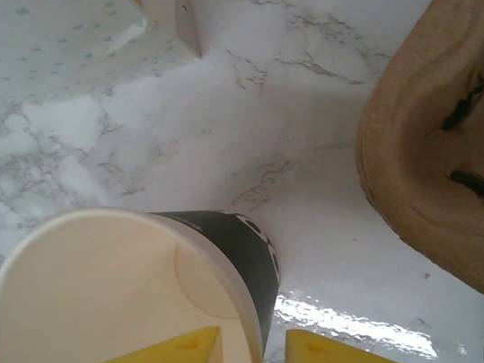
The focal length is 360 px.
1. When the paper cup at <103, 283> is spotted after the brown cup carrier at <448, 143> during a straight side-to-side glance across the photo, toward which side, left or right, is the glance moving?
left
2. If a cover slid in from the right edge of the image, would the brown cup carrier at <448, 143> be hidden after or before the paper cup at <103, 283>?
before
3. A graduated filter darkens the photo progressively toward its bottom edge. Which of the paper cup at <103, 283> or the brown cup carrier at <448, 143> gets darkened more?
the paper cup
